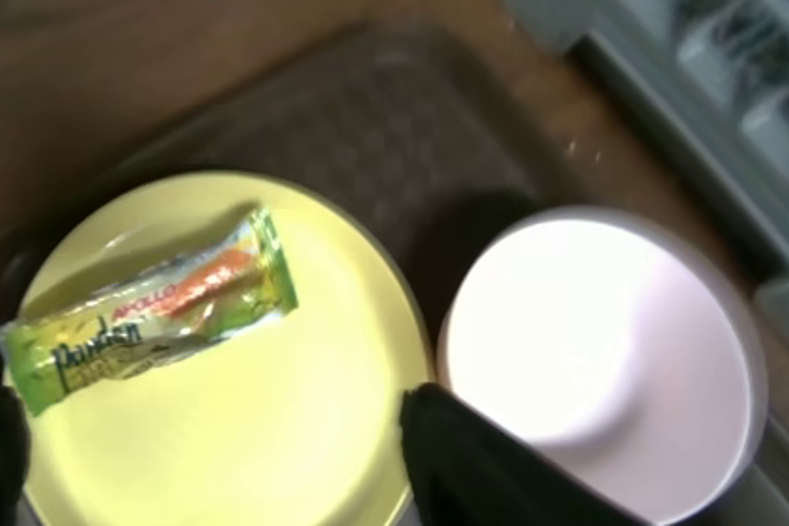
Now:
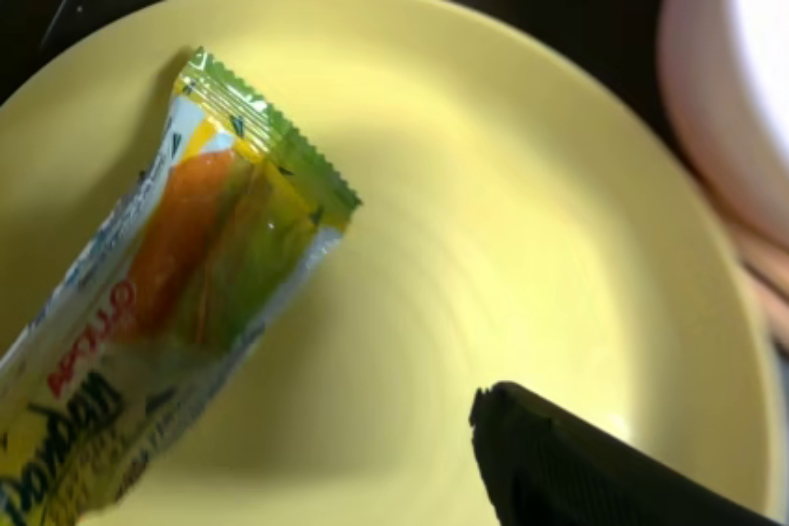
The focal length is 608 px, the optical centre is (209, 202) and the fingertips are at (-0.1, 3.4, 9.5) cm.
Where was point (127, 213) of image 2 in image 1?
[196, 257]
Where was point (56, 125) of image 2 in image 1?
[184, 201]
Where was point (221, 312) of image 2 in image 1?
[211, 323]
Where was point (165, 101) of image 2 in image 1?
[237, 218]
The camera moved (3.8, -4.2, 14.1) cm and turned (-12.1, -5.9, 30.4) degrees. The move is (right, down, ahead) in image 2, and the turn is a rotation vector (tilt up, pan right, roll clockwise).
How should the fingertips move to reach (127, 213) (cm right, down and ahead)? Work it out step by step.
Match in image 1: (196, 257)
Lens distortion: small
Without the rotation = (196, 257) rotated by (12.1, 5.9, -30.4) degrees = (252, 117)
Parallax in x = 252 - 127 = 125 px
Pixels from centre = 252 - 209 = 43 px
Depth = (focal length * move right - pixels from centre * move ahead) / parallax = (608 * 3.8 - 43 * 14.1) / 125 = (2310.4 - 606.3) / 125 = 1704.1 / 125 = 13.6 cm
Right of the camera = (x - centre x) * depth / focal length = (127 - 209) * 13.6 / 608 = -1.8 cm
Down from the camera = (y - centre y) * depth / focal length = (213 - 202) * 13.6 / 608 = 0.2 cm
From the fingertips = (right, down, depth) - fingertips = (-1.8, 0.2, 13.6) - (-0.1, 3.4, 9.5) = (-1.7, -3.2, 4.1) cm
Between the fingers? no
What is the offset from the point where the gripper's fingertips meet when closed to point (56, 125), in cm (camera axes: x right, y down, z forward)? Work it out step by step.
Match in image 1: (184, 201)
Lens distortion: small
Without the rotation = (184, 201) rotated by (12.1, 5.9, -30.4) degrees = (213, 73)
Parallax in x = 213 - 56 = 157 px
Pixels from centre = 213 - 209 = 4 px
Depth = (focal length * move right - pixels from centre * move ahead) / parallax = (608 * 3.8 - 4 * 14.1) / 157 = (2310.4 - 56.4) / 157 = 2254 / 157 = 14.4 cm
Right of the camera = (x - centre x) * depth / focal length = (56 - 209) * 14.4 / 608 = -3.6 cm
Down from the camera = (y - centre y) * depth / focal length = (125 - 202) * 14.4 / 608 = -1.8 cm
From the fingertips = (right, down, depth) - fingertips = (-3.6, -1.8, 14.4) - (-0.1, 3.4, 9.5) = (-3.5, -5.2, 4.9) cm
Between the fingers? no
